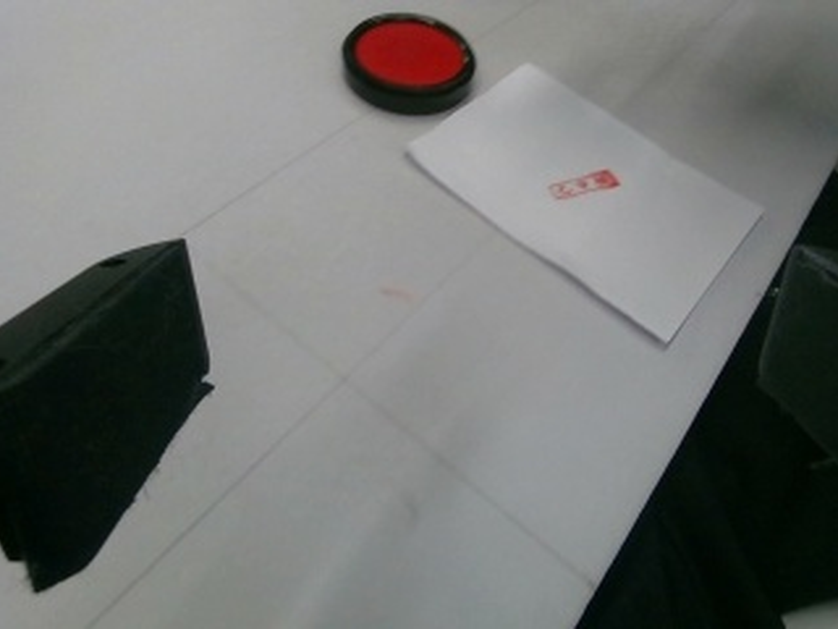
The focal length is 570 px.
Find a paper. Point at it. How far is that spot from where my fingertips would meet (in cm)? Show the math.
Where the fingertips would meet: pixel (470, 289), depth ≈ 10.8 cm
Paper: pixel (577, 187), depth ≈ 26.9 cm
Forward = object depth − fingertip depth = 26.9 − 10.8 = 16.1 cm
Right of the fingertips ≈ 5.8 cm
Down from the fingertips ≈ -5.6 cm
Straight-line distance = √(forward² + right² + down²) = √(16.1² + 5.8² + (-5.6)²) = 18.0 cm
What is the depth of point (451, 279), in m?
0.233
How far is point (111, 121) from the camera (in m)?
0.255
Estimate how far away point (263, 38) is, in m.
0.301
